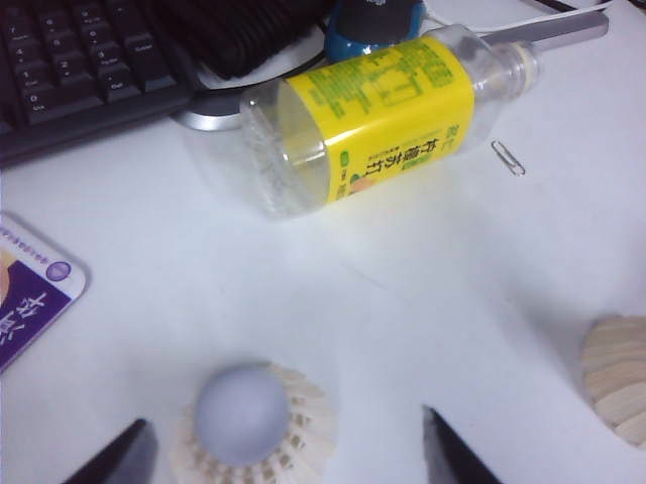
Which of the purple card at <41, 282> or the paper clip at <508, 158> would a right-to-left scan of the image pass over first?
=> the paper clip
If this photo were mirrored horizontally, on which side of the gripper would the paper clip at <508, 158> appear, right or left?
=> left
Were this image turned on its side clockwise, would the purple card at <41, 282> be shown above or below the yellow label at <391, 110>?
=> above
